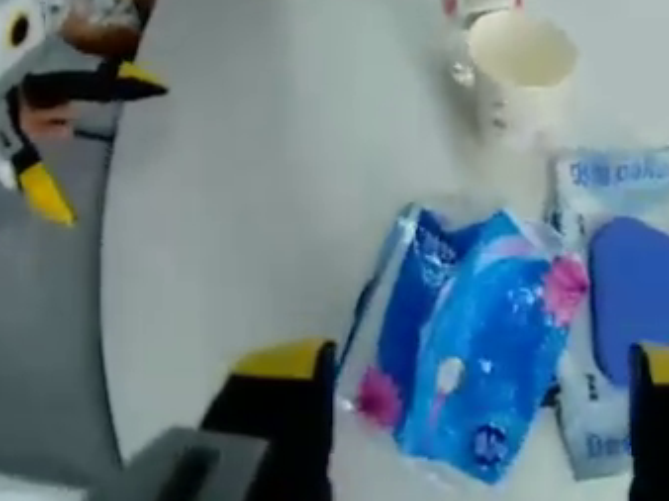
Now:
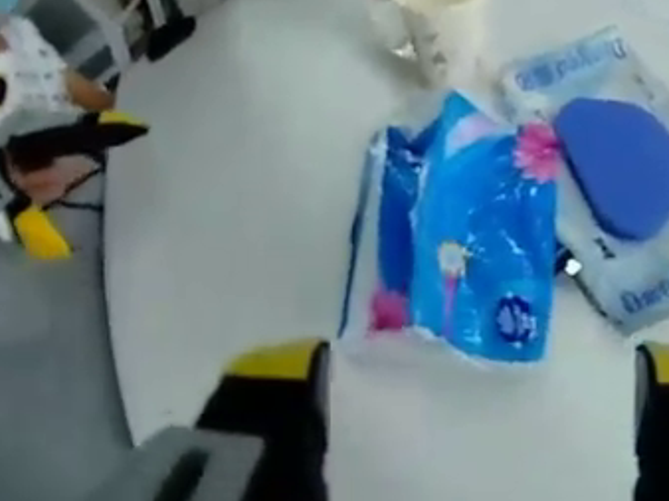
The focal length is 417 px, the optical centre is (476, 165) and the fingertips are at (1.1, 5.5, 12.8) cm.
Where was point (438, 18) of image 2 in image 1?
[510, 91]
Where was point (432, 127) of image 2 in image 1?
[469, 232]
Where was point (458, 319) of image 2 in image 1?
[439, 432]
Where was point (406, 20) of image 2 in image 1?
[475, 66]
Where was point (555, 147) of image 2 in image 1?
[583, 289]
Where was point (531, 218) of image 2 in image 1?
[535, 357]
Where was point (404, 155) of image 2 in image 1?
[433, 243]
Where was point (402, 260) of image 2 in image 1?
[403, 351]
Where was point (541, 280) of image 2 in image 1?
[522, 418]
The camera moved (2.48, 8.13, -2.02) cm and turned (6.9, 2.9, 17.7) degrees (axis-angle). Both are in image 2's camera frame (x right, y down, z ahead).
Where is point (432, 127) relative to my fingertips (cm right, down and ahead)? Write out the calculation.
Match in image 1: (469, 232)
Lens distortion: small
Without the rotation = (469, 232) rotated by (-6.9, -2.9, -17.7) degrees = (477, 286)
Parallax in y = 286 − 127 = 159 px
Pixels from centre = 286 − 165 = 121 px
Depth = (focal length × move down − pixels from centre × move ahead) ÷ parallax = (417 × 8.13 − 121 × (-2.02)) ÷ 159 = (3390.21 − (-244.42)) ÷ 159 = 3634.63 ÷ 159 = 22.9 cm
Right of the camera = (x − centre x) × depth ÷ focal length = (432 − 476) × 22.9 ÷ 417 = -2.4 cm
Down from the camera = (y − centre y) × depth ÷ focal length = (127 − 165) × 22.9 ÷ 417 = -2.1 cm
From the fingertips = (right, down, depth) − fingertips = (-2.4, -2.1, 22.9) − (1.1, 5.5, 12.8) = (-3.5, -7.6, 10.1) cm
If I closed now, would that point be between the fingertips? no
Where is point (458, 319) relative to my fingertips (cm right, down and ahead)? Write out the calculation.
Match in image 1: (439, 432)
Lens distortion: too large to triangulate
Depth ≈ 17.5 cm
Right of the camera ≈ -0.8 cm
Down from the camera ≈ 6.8 cm
From the fingertips = (right, down, depth) − fingertips = (-0.8, 6.8, 17.5) − (1.1, 5.5, 12.8) = (-1.9, 1.3, 4.7) cm
If I closed now, would that point be between the fingertips? no
